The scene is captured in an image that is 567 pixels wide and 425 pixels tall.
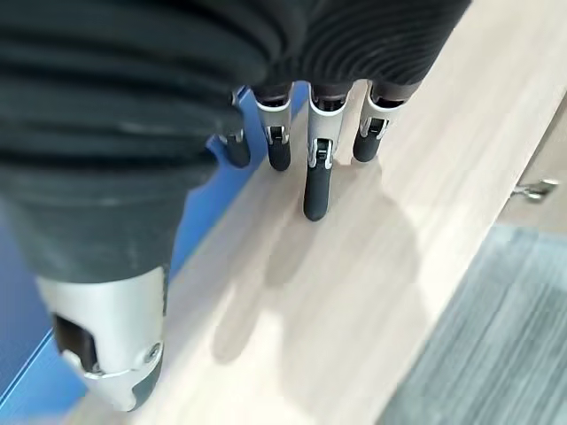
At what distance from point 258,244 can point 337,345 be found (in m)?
0.082

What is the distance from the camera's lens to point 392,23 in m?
0.062

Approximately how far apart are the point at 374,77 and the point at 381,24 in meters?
0.021

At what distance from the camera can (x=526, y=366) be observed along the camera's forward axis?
0.132 meters

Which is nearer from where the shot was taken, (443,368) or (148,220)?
(148,220)

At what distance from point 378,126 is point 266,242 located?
10.1 centimetres

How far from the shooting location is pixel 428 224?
0.534 feet

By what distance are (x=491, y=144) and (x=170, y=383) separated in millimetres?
252

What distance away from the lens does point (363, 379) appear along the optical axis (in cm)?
15.3

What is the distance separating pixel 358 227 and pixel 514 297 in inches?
3.33

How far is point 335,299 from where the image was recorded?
0.554 ft

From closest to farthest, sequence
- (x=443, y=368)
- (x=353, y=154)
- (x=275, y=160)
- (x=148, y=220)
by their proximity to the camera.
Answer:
(x=148, y=220)
(x=443, y=368)
(x=353, y=154)
(x=275, y=160)

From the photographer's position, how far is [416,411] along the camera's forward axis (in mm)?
142

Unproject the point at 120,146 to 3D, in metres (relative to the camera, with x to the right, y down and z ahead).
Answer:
(-0.025, -0.013, 0.047)

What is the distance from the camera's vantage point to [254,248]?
0.198 metres

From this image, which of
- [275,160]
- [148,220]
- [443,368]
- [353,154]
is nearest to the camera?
[148,220]

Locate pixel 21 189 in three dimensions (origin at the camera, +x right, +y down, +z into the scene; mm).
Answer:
(-41, -6, 46)

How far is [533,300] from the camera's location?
138mm

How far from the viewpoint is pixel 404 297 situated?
157 millimetres

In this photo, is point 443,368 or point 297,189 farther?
point 297,189

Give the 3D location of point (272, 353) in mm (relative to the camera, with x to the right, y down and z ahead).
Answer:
(1, 80, 173)

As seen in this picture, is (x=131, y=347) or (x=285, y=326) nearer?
(x=131, y=347)

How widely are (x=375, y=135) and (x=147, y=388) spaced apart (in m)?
0.146
